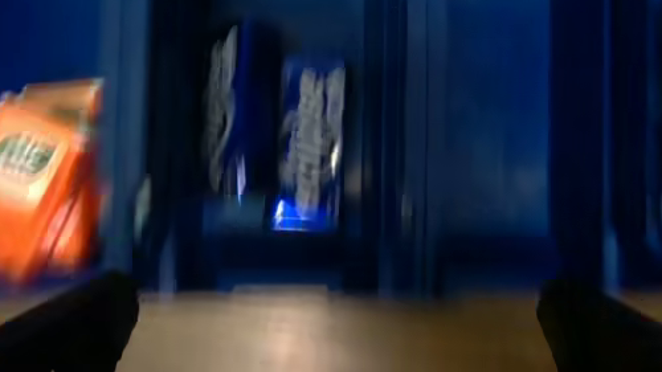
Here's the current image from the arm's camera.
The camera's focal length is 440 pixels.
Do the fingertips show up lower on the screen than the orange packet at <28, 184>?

yes

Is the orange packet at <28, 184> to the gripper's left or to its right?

left

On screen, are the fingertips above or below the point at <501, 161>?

below

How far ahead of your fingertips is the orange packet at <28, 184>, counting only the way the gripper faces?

2.4 inches

